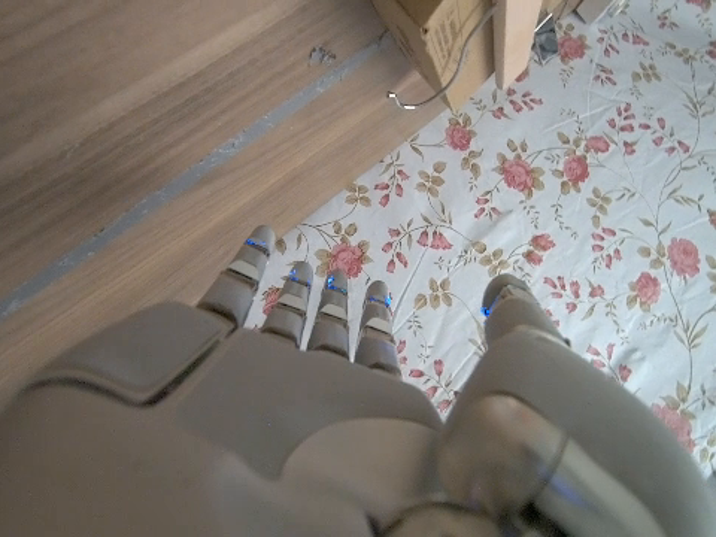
[INFO] distant one of the surface at 476,85, the surface at 572,137: The surface at 572,137.
[INFO] depth reading for the box: 19 centimetres.
[INFO] closer to camera (the surface at 516,194 vs the surface at 410,103): The surface at 410,103.
